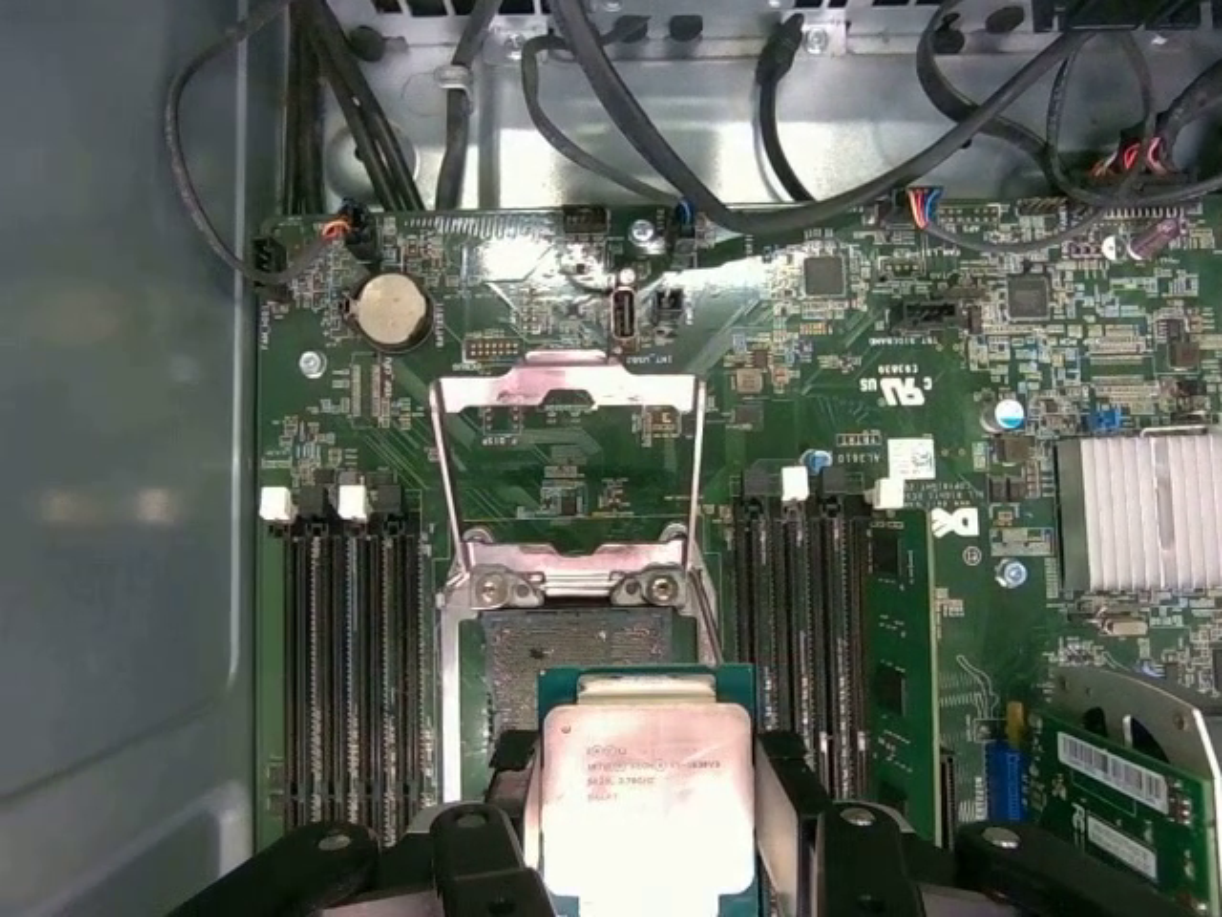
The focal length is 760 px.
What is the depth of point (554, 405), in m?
0.21
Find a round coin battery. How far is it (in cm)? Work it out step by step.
Pixel: (392, 308)
Opposite edges: (362, 281), (421, 340)
Size in the image = √((421 − 362)² + (340 − 281)²) = 83 px
Physical size ≈ 2.4 cm
Depth = focal length × physical size / size in the image = 760 × 2.4 / 83 = 22.0 cm
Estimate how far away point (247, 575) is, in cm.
20.7
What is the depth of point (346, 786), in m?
0.21
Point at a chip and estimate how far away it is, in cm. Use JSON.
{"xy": [640, 805], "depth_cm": 15.2}
